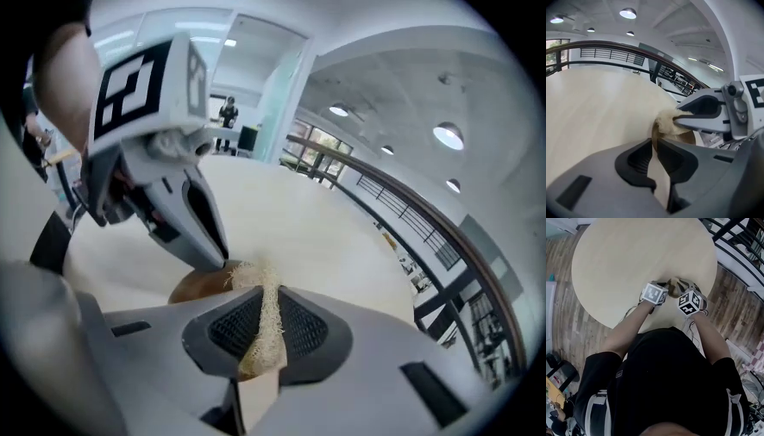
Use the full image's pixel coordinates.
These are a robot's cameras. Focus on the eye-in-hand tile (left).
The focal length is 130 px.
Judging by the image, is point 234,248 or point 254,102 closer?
point 234,248

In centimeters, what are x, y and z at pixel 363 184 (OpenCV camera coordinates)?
(495.9, -183.6, 616.3)

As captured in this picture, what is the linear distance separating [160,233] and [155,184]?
0.138ft

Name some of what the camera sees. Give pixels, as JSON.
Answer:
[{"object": "loofah scrubber", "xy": [267, 321]}]

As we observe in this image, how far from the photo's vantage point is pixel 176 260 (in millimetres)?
170

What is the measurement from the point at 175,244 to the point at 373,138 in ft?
17.45

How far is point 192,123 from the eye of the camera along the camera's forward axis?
0.297 feet

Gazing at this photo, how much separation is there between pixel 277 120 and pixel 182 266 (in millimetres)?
1904

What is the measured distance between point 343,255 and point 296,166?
18.239 feet

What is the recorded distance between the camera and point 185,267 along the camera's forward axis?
0.17 meters

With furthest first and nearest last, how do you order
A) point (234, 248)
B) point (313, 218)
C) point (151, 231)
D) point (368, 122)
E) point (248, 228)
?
point (368, 122), point (313, 218), point (248, 228), point (234, 248), point (151, 231)

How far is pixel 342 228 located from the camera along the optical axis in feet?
1.26

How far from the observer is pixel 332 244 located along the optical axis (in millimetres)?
300

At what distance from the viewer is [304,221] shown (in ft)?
1.15

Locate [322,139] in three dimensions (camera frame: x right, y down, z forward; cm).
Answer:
(205.9, -325.6, 467.9)

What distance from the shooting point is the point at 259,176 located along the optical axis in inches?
21.09

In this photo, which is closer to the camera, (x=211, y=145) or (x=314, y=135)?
(x=211, y=145)

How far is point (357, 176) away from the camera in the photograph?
6180mm
